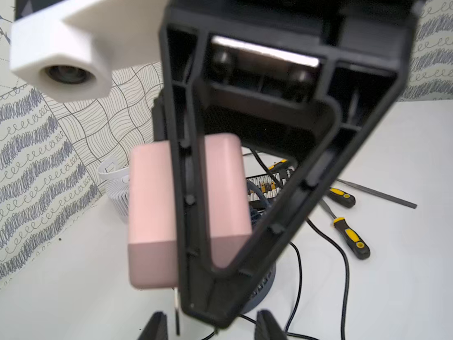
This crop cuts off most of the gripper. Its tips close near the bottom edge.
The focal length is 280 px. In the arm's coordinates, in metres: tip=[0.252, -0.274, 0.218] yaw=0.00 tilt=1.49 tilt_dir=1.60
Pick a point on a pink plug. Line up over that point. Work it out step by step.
Pink plug: at (151, 206)
Going straight down, the gripper lands at: (212, 326)
Gap right in the picture: about -0.009 m
Gap up in the picture: about 0.020 m
Picture right, in the arm's axes = (cos(yaw), sin(yaw)) = (cos(0.00), sin(0.00)) = (1.000, 0.000)
Picture up, in the arm's axes = (-sin(yaw), cos(yaw)) = (0.000, 1.000)
Move = gap right * picture right + gap up * picture up = -0.009 * (1.000, 0.000) + 0.020 * (0.000, 1.000) = (-0.009, 0.020) m
Target = tip + move = (0.252, -0.274) + (-0.009, 0.020) = (0.243, -0.254) m
Distance to move = sqrt((-0.009)^2 + 0.020^2) = 0.022 m
Lined up already (within 0.02 m)? 0.022 >= 0.02, so no
